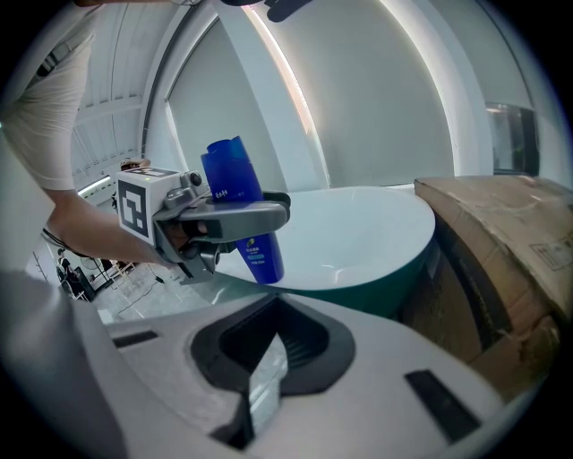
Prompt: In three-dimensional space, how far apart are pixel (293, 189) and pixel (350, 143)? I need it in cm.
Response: about 43.2 cm

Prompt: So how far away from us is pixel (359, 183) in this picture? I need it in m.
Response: about 0.730 m

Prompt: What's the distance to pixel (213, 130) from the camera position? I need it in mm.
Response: about 1042 mm

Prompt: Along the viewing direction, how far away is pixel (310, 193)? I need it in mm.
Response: about 691 mm

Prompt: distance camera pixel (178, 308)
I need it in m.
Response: about 1.017 m

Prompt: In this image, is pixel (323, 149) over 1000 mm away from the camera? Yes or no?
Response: no

